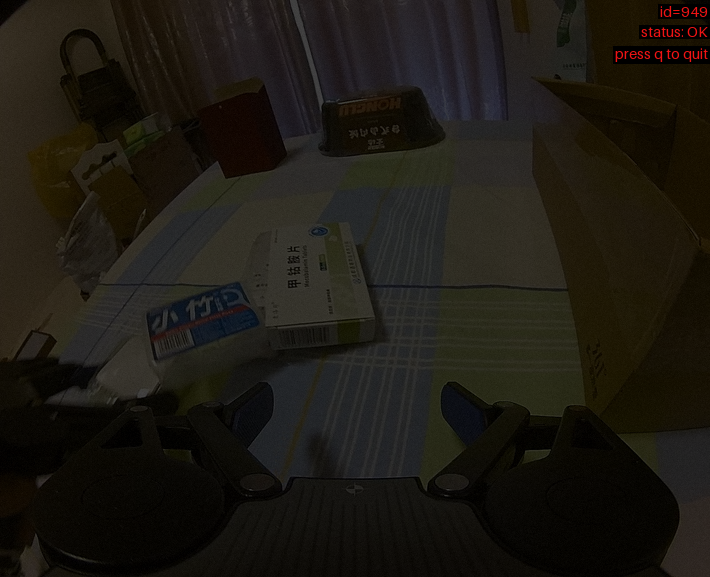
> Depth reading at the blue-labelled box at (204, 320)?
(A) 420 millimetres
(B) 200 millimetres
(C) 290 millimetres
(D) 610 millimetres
B
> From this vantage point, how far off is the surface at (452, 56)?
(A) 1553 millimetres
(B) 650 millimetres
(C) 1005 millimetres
C
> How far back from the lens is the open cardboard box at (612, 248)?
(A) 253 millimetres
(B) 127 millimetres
B
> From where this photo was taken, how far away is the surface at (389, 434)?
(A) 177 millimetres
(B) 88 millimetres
A
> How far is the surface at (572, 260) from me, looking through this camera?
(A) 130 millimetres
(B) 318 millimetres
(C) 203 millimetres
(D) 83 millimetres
C
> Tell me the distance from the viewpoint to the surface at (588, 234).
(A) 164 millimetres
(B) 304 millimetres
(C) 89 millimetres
A
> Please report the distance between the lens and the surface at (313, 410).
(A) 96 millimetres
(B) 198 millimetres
B
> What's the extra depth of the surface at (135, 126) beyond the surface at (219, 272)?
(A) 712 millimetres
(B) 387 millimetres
A
